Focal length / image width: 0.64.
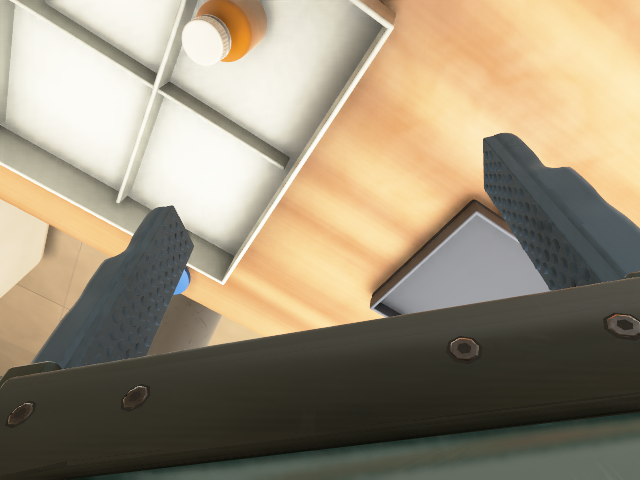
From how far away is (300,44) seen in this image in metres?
0.24

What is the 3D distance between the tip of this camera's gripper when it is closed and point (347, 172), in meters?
0.14

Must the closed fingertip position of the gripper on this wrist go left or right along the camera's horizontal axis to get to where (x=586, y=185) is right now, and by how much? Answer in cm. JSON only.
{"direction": "right", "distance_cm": 6.4}

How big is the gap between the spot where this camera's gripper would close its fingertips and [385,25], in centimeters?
10.3

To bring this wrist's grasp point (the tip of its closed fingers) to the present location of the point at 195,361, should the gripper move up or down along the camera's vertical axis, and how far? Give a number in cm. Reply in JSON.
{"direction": "down", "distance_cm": 3.6}

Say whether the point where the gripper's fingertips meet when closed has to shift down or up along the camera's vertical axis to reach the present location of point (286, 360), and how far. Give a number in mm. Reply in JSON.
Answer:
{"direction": "down", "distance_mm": 34}

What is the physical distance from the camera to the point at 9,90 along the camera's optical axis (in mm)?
293

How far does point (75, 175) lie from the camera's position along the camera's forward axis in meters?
0.32

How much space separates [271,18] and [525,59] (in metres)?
0.14

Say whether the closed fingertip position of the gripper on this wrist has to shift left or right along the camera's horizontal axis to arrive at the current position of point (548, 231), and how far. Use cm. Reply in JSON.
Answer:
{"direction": "right", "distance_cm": 5.1}

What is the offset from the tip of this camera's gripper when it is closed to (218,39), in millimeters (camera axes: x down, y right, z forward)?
(-75, -48, 37)

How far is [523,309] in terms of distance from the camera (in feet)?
0.20

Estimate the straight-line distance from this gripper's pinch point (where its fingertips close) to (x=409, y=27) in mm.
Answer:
135

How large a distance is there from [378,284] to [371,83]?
0.16m

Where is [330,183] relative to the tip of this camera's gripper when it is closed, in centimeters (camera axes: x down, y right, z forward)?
(-2.4, 0.5, 14.4)

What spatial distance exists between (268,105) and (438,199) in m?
0.13

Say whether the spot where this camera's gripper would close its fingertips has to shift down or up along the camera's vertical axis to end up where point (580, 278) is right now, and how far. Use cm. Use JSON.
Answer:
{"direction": "down", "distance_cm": 2.4}

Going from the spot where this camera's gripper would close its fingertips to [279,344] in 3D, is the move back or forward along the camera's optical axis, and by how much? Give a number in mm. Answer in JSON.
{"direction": "back", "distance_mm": 85}

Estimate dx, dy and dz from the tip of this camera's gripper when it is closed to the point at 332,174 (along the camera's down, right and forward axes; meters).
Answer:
(-0.030, 0.007, 0.140)

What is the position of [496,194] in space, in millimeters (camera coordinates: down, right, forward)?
(-15, 57, 135)
